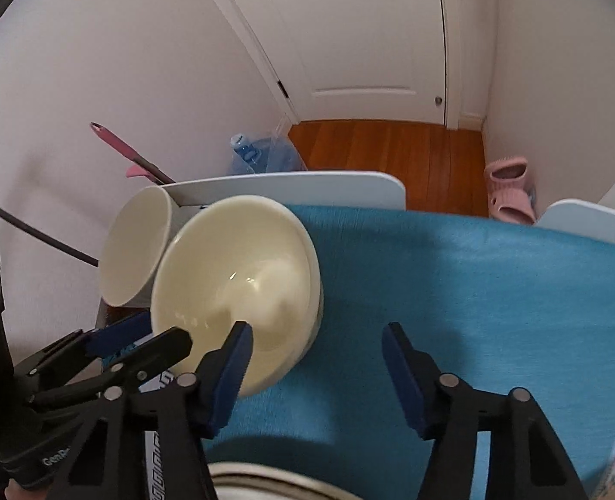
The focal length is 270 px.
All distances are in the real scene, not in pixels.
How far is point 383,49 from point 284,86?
549 millimetres

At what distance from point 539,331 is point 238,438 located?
0.234 metres

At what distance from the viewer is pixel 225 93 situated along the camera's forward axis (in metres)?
0.924

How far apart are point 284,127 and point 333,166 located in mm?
411

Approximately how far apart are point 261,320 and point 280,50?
4.009 feet

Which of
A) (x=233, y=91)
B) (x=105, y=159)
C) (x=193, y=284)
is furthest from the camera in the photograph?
(x=233, y=91)

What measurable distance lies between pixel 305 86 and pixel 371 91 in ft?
1.068

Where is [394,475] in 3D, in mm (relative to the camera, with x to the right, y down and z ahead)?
(56, 148, 121)

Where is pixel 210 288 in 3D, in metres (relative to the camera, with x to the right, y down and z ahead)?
(-0.077, 0.030, 0.199)

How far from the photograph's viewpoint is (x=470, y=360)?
134 mm

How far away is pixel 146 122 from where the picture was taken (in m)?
0.648

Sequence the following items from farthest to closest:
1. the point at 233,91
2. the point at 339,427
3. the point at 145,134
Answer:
the point at 233,91 → the point at 145,134 → the point at 339,427

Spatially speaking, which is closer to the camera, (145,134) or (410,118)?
(145,134)

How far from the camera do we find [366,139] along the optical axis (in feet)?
4.003

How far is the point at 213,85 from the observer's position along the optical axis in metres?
0.850

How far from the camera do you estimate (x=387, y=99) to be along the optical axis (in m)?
1.092

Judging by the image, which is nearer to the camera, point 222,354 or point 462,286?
point 222,354

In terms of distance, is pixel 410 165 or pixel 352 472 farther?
pixel 410 165

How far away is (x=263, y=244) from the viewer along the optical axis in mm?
190

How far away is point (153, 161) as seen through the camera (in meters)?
0.719

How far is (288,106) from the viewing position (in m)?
1.298

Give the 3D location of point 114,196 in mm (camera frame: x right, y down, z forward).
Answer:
(-558, -161, 610)

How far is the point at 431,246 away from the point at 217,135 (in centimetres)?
101.5
